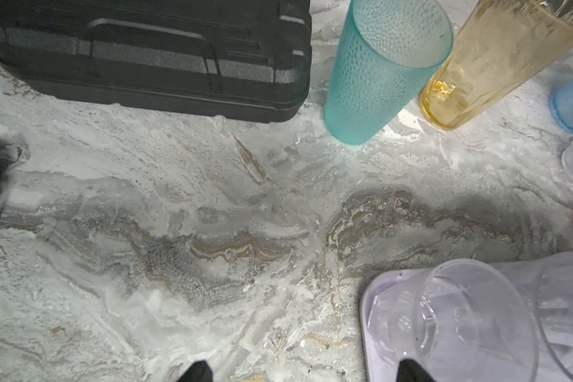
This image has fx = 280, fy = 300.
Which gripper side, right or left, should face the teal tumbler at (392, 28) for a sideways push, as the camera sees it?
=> right
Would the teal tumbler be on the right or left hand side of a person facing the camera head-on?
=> left
